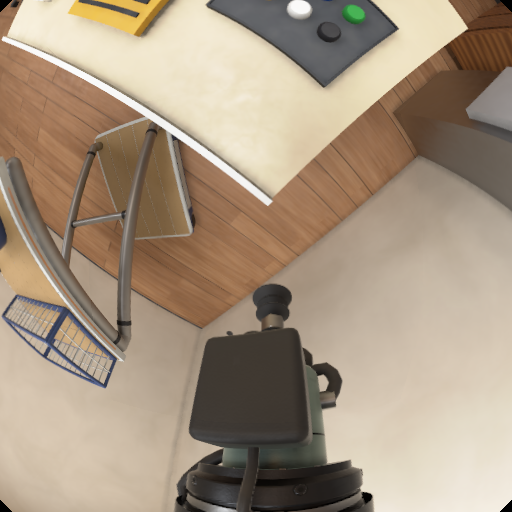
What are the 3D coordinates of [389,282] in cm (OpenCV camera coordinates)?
(55.8, 11.1, 76.7)

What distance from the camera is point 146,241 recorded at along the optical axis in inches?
57.43

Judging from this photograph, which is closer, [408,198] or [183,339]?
[408,198]

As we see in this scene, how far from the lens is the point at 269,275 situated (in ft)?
5.22

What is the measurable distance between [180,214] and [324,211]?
2.810 ft

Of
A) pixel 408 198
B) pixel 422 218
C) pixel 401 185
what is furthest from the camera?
pixel 401 185

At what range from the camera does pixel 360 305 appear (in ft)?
2.73

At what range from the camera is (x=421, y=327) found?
0.55 m

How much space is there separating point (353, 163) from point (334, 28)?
100.7 centimetres

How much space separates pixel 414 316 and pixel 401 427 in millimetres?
389

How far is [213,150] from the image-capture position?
1.025ft

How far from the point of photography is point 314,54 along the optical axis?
0.651ft

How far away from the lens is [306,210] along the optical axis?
49.10 inches

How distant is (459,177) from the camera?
0.63 metres

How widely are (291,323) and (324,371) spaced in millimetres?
1110

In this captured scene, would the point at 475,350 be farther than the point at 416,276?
No

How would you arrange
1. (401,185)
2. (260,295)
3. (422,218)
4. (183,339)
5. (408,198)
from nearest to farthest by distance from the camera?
1. (260,295)
2. (422,218)
3. (408,198)
4. (401,185)
5. (183,339)

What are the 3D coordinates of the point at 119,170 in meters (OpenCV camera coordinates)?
(-0.781, -0.489, 0.978)

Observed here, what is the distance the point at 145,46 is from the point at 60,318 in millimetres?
614

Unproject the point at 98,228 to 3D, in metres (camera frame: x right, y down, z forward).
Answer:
(-1.286, -0.225, 1.401)

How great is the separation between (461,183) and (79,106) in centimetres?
220.8

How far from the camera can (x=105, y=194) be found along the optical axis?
1.22 metres

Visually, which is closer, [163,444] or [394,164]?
[394,164]
